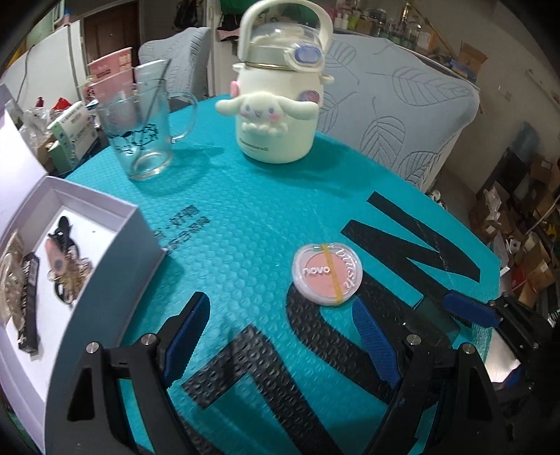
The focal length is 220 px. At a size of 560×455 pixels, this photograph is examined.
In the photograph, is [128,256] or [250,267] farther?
[250,267]

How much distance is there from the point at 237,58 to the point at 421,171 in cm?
198.6

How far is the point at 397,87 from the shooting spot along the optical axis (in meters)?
0.272

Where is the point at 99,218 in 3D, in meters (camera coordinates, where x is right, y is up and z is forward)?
(-0.181, 0.019, 0.161)

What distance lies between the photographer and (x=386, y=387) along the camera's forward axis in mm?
115

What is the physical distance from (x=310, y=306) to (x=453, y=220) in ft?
0.754

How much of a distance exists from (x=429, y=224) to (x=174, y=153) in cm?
33.9

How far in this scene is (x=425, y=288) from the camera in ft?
0.536

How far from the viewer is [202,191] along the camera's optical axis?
0.212 meters

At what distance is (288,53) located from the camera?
132 millimetres

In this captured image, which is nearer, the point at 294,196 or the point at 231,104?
the point at 231,104

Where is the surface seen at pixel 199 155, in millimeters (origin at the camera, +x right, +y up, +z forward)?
(-103, 105, 251)

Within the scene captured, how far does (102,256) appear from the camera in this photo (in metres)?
0.096

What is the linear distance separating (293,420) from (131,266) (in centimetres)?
15.3

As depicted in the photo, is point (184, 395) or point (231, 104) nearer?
point (184, 395)

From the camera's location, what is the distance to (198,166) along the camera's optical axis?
0.779 feet

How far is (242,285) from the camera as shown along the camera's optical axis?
0.157 metres

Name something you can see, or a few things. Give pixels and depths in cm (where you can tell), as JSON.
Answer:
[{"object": "round pink blush compact", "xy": [324, 274], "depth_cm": 15.5}, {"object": "desk", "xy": [245, 217], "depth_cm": 19.6}, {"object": "glass mug", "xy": [145, 137]}, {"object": "white character bottle", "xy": [277, 112], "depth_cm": 16.8}, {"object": "open white box", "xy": [116, 245], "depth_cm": 10.7}]
